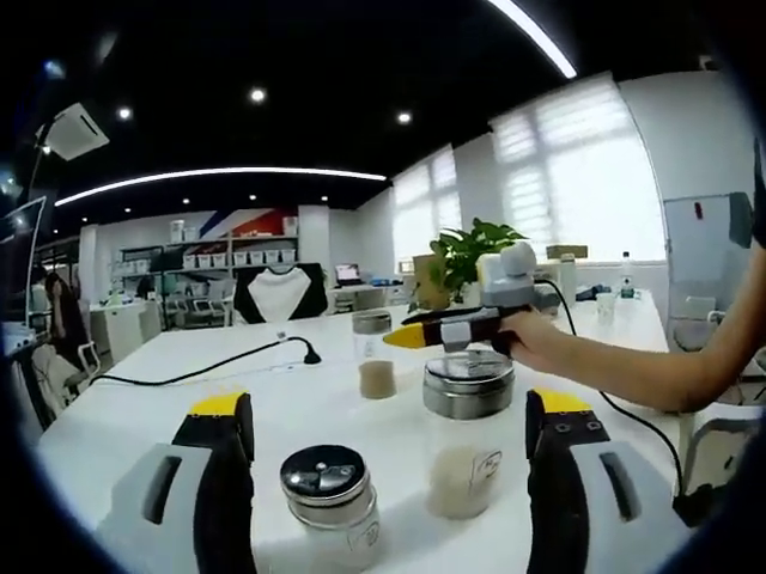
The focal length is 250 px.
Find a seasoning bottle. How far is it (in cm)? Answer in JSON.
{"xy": [371, 323], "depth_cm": 32.8}
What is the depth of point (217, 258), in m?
4.01
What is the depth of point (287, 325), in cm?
90.2
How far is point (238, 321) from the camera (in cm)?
101.6
